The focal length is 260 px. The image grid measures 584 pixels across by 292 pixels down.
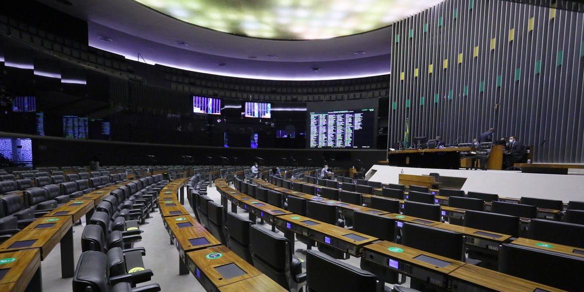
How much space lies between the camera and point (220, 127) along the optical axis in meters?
17.0

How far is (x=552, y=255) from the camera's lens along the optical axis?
5.42ft

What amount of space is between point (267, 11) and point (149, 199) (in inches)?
395

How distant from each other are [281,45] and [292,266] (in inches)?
608

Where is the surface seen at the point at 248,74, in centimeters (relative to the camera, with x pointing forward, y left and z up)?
(2003, 327, 544)

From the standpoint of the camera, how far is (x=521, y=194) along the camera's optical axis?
5.66 meters

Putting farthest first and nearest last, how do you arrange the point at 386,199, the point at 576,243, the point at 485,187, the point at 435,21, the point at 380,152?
the point at 380,152 → the point at 435,21 → the point at 485,187 → the point at 386,199 → the point at 576,243

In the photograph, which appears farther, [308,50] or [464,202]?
[308,50]

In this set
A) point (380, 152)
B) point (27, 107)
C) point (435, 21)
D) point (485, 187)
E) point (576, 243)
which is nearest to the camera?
point (576, 243)

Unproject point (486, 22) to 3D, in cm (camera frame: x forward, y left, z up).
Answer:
(994, -732, 463)

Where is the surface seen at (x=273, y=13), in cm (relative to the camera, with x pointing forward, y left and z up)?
(1210, 86, 607)

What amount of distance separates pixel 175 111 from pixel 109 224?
14.2 meters

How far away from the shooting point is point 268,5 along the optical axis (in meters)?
11.5

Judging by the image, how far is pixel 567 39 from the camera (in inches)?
307

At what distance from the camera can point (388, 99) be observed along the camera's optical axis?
625 inches

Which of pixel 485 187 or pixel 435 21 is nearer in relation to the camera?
pixel 485 187

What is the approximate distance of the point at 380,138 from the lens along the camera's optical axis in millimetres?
15953

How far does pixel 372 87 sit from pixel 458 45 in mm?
6723

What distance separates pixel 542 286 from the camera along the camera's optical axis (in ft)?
4.83

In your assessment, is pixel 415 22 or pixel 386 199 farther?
pixel 415 22

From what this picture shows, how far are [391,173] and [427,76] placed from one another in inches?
230

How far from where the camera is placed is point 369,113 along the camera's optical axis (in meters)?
16.1

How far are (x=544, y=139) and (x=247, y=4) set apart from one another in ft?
38.9
